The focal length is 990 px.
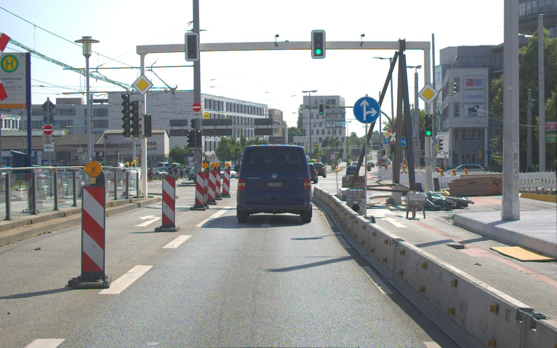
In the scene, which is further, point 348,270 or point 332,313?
point 348,270

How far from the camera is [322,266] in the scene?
14.2 m

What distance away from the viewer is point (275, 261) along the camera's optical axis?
15060 millimetres

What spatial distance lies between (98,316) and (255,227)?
13.4m

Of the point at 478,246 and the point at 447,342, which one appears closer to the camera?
the point at 447,342

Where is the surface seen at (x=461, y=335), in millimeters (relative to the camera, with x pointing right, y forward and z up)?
(1588, 8521, -1406)

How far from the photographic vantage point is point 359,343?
8.22 meters

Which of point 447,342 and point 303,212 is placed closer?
point 447,342

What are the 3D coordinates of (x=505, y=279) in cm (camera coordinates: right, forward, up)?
(294, 1276, -140)

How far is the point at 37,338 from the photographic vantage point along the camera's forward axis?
8.40 metres

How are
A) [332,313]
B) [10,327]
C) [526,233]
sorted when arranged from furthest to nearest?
[526,233] → [332,313] → [10,327]

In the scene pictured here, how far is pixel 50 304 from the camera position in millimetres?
10506

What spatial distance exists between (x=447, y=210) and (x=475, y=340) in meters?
24.7

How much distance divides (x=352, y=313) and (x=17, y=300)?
11.8 feet

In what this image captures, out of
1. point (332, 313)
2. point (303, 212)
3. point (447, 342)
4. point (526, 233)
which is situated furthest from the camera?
point (303, 212)

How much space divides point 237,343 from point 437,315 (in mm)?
2357

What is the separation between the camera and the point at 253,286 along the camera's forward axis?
1201cm

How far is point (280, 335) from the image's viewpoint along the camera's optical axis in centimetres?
865

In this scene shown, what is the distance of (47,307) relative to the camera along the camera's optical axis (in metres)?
10.2

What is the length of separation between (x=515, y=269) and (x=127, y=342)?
732cm

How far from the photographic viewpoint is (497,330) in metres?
7.28

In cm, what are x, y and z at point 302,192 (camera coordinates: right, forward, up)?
(62, 2368, -51)

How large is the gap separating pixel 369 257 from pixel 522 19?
8842mm
